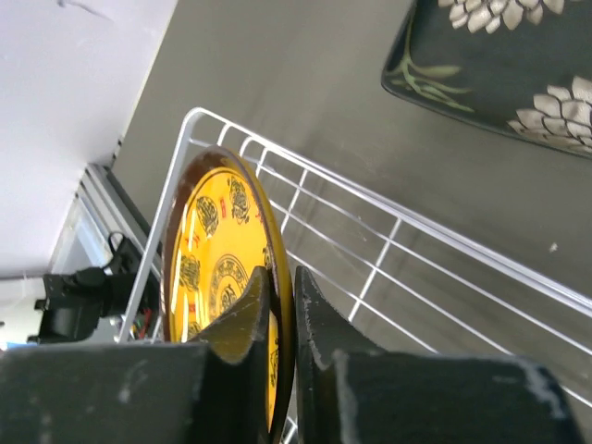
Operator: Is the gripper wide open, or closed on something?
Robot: Closed on something
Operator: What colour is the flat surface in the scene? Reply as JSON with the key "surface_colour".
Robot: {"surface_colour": "grey"}
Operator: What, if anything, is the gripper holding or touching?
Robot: It is holding a yellow plate with a brown rim and dark patterns.
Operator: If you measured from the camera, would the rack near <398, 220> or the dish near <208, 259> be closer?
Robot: the dish
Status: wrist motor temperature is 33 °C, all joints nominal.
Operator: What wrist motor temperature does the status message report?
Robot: The wrist motor temperature is reported as 33 °C.
